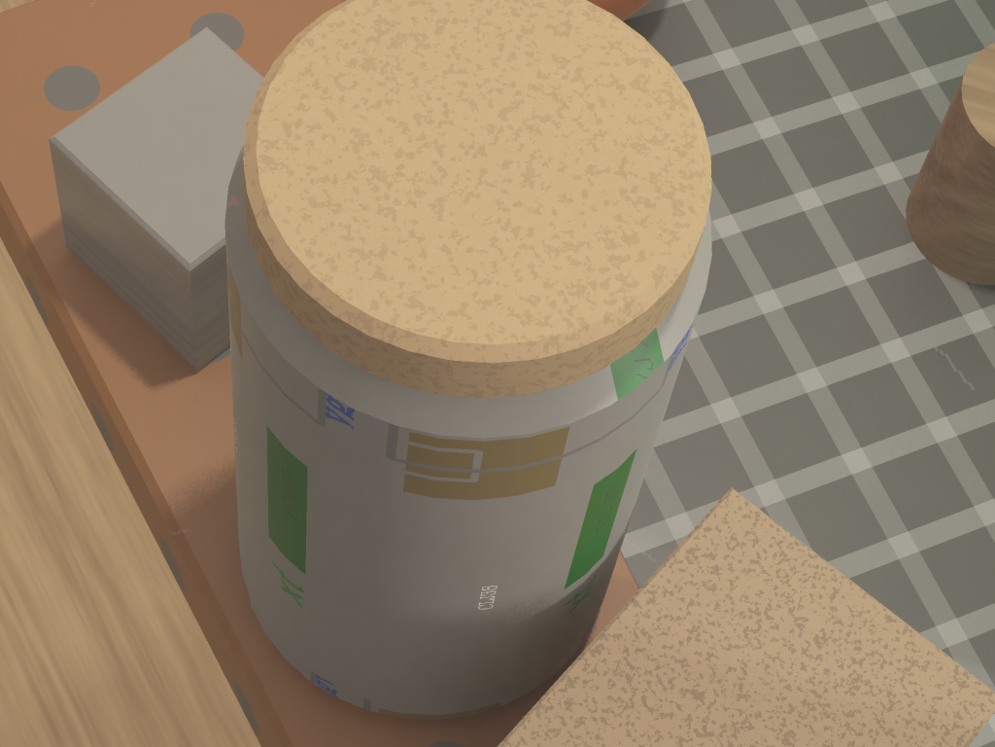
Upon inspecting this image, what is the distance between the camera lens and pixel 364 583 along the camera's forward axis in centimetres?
38.8

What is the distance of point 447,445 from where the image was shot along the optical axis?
33.5cm

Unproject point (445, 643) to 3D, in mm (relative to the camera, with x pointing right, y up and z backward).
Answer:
(-10, -51, -406)

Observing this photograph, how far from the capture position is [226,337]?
1.582 feet

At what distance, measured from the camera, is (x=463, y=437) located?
1.091 ft

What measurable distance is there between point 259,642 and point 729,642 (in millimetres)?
107

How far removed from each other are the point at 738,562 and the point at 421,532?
7.5cm

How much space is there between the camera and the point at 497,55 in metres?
0.34

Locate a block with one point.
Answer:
[161, 190]

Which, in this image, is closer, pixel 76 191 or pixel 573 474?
pixel 573 474

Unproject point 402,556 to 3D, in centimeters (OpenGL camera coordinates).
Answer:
(-1.6, -3.2, -37.4)

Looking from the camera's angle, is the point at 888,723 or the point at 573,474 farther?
the point at 888,723

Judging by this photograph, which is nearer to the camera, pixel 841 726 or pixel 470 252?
pixel 470 252

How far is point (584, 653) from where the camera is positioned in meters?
0.40

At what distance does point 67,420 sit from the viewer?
1445 millimetres

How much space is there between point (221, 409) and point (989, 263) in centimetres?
18.1

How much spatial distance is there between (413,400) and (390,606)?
7.4 cm

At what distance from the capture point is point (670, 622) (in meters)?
0.40
